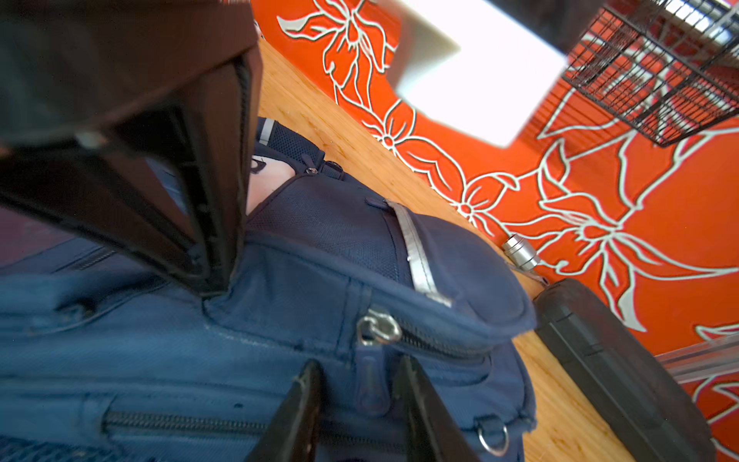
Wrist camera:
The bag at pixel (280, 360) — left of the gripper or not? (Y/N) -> Y
